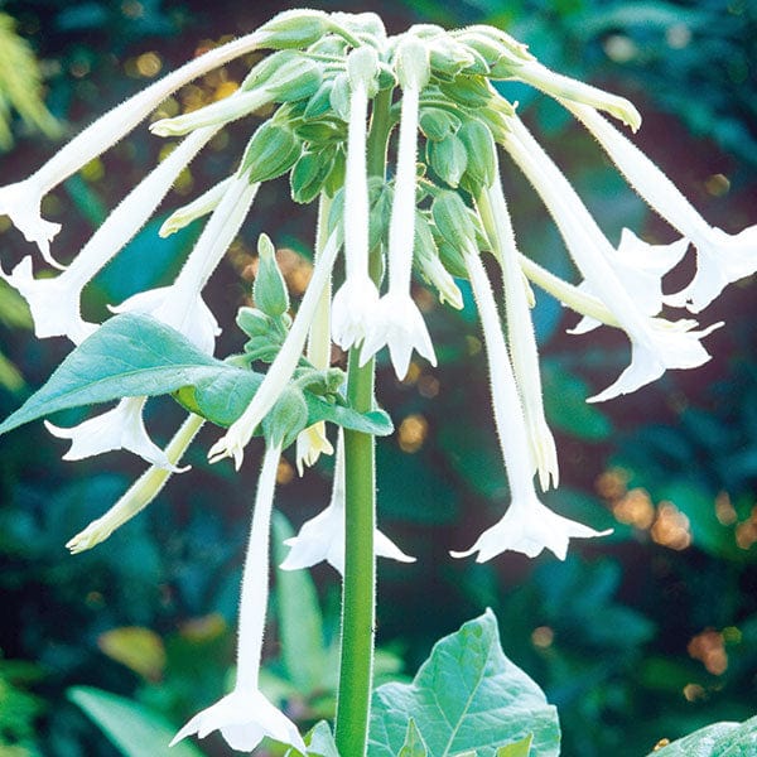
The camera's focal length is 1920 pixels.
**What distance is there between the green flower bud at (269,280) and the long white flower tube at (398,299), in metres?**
About 0.054 m.

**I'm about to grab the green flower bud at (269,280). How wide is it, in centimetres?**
About 0.8 cm.

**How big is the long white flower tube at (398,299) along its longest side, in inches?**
About 3.1 in.

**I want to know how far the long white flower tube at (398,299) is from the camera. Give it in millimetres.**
About 434 mm.

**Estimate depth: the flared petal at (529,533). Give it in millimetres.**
About 476 mm.

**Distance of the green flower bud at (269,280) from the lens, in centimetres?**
About 47.7 cm.

